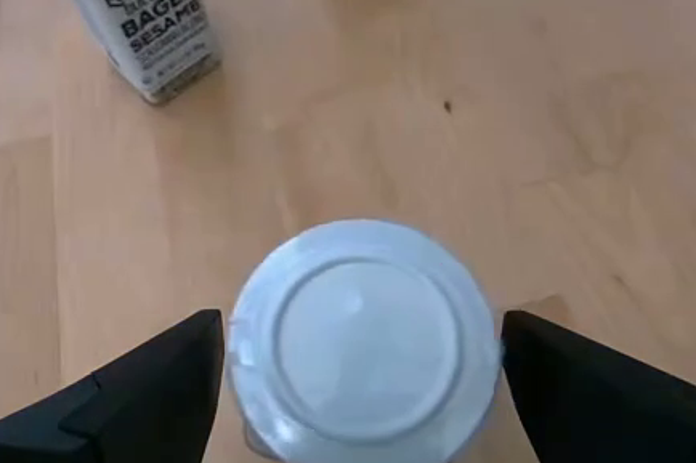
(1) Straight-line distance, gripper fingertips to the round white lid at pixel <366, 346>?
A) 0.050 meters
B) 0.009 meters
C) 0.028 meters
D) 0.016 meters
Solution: C
